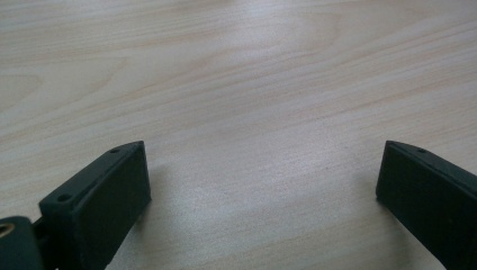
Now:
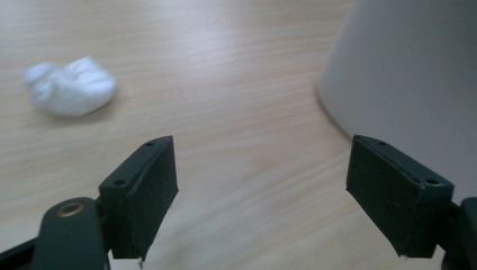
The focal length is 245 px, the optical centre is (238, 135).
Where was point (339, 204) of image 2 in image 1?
out of view
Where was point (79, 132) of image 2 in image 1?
out of view
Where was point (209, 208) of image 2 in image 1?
[364, 48]
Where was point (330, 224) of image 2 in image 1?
out of view
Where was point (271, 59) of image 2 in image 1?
out of view
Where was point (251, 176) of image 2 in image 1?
[405, 23]
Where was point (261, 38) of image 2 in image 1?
out of view
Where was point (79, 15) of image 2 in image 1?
out of view
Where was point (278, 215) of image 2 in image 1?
[445, 58]
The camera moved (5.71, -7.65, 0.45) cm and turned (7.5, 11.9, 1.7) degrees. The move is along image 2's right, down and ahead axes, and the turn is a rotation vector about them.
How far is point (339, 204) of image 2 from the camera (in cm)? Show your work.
In image 1: out of view, so can't triangulate
Depth ≈ 16.6 cm
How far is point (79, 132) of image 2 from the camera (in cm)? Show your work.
In image 1: out of view, so can't triangulate
Depth ≈ 16.2 cm
